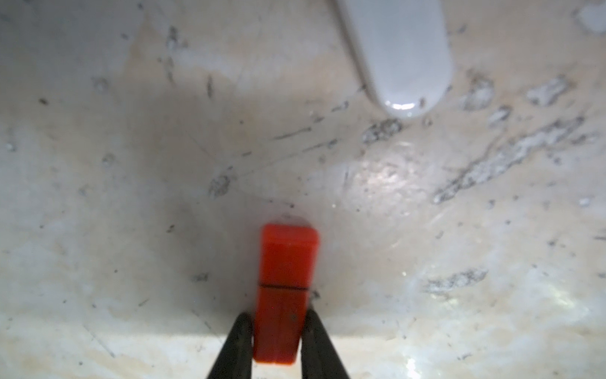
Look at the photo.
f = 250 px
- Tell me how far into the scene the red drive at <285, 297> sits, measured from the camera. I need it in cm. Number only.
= 7.5
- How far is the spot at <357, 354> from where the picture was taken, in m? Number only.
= 0.098
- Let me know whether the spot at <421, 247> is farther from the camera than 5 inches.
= No
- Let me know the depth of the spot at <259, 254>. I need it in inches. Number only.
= 3.0
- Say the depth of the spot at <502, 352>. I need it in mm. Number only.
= 100
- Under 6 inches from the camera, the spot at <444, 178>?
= Yes
